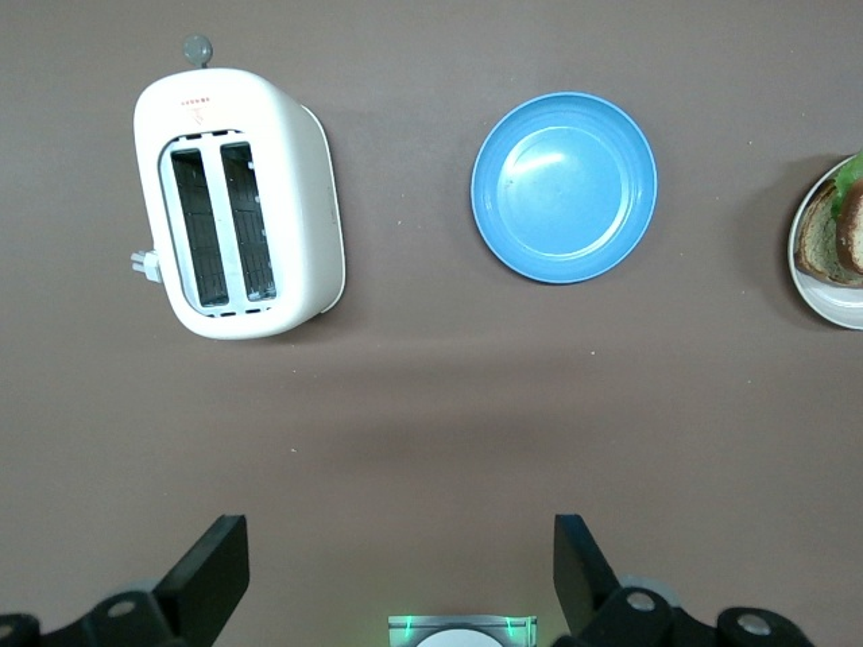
Straight-line distance, gripper fingertips to the toaster?
=> Approx. 377 mm.
